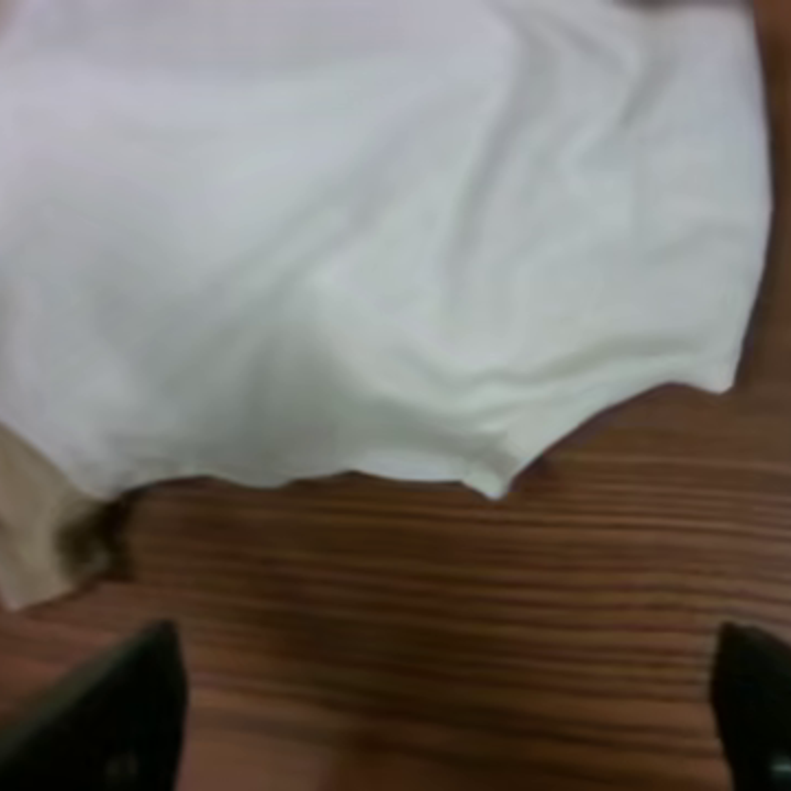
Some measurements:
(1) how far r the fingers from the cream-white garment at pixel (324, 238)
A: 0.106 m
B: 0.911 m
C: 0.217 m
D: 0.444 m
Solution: C: 0.217 m
